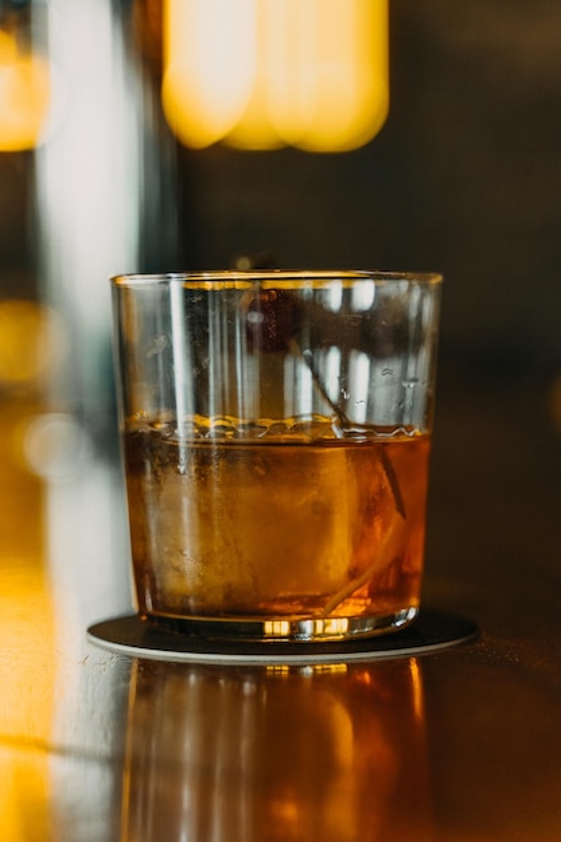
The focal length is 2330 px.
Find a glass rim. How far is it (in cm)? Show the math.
Pixel: (271, 277)
Opposite edges: (112, 277), (440, 275)
Size in the image = √((440 - 112)² + (277 - 275)²) = 328 px
True size ≈ 8.4 cm
Depth = focal length · true size / size in the image = 2330 · 8.4 / 328 = 59.7 cm
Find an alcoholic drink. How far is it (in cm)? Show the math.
Pixel: (276, 519)
Opposite edges: (131, 514), (424, 525)
Size in the image = √((424 - 131)² + (525 - 514)²) = 293 px
True size ≈ 7.6 cm
Depth = focal length · true size / size in the image = 2330 · 7.6 / 293 = 60.4 cm
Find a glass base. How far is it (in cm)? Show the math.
Pixel: (285, 626)
Opposite edges: (148, 620), (415, 618)
Size in the image = √((415 - 148)² + (620 - 618)²) = 267 px
True size ≈ 6.8 cm
Depth = focal length · true size / size in the image = 2330 · 6.8 / 267 = 59.3 cm
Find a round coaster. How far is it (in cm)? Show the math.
Pixel: (281, 651)
Opposite edges: (96, 643), (475, 635)
Size in the image = √((475 - 96)² + (643 - 635)²) = 379 px
True size ≈ 9.7 cm
Depth = focal length · true size / size in the image = 2330 · 9.7 / 379 = 59.6 cm
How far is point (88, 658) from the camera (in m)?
0.595
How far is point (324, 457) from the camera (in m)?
0.601
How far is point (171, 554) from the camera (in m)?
0.606
